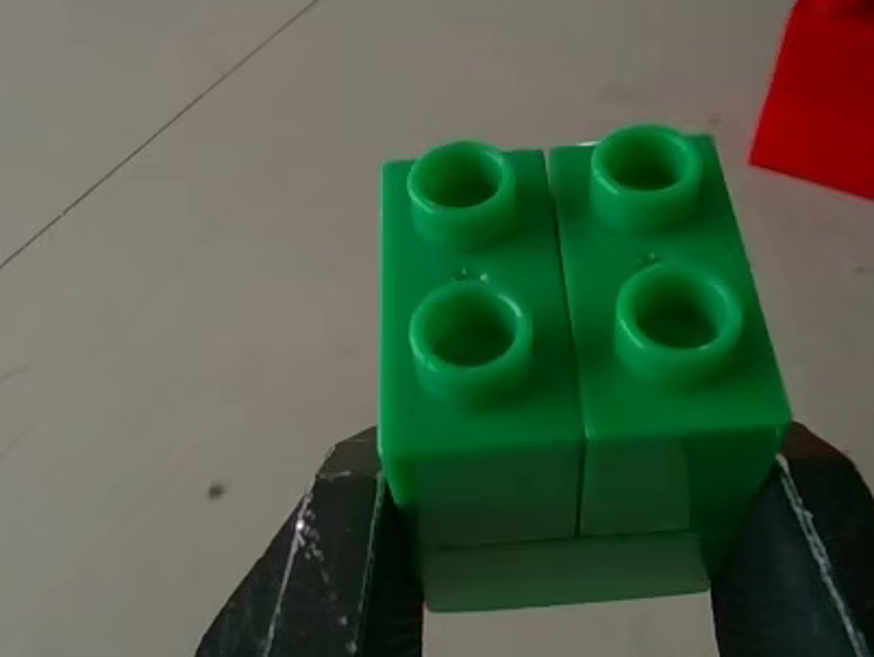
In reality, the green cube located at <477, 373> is 17 millimeters wide.
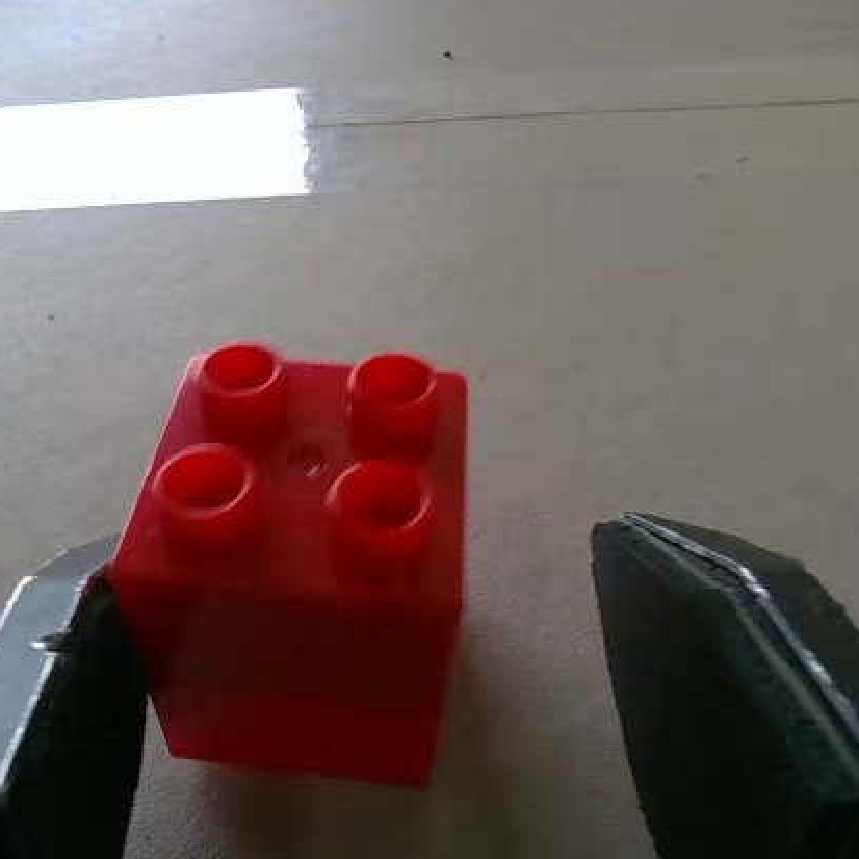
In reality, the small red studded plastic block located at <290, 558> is 33 millimeters wide.
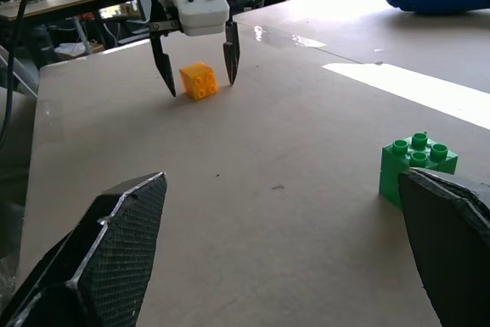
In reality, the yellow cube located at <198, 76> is 39 millimeters wide.
